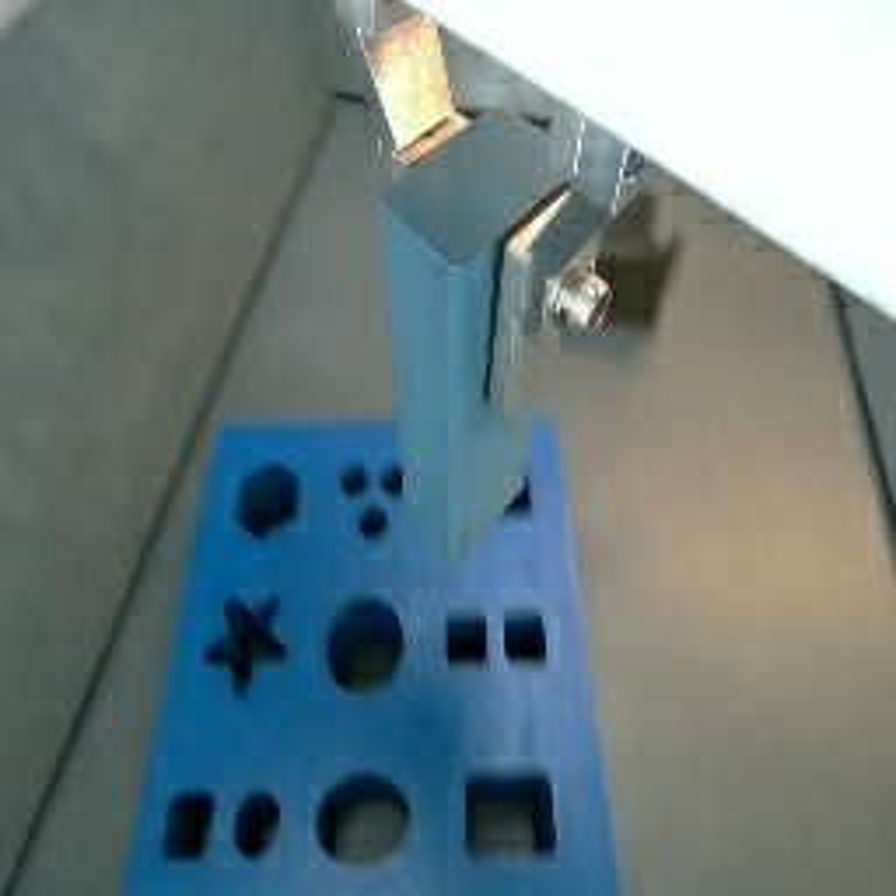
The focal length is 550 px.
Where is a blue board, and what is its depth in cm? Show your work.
Location: (330, 677)
Opposite edges: (173, 659), (586, 659)
Size in the image = 586 − 173 = 413 px
Actual size ≈ 22.4 cm
Depth = focal length × actual size / size in the image = 550 × 22.4 / 413 = 29.8 cm
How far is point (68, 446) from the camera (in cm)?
35.4
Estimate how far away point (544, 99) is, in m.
0.621
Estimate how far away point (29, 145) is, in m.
0.375
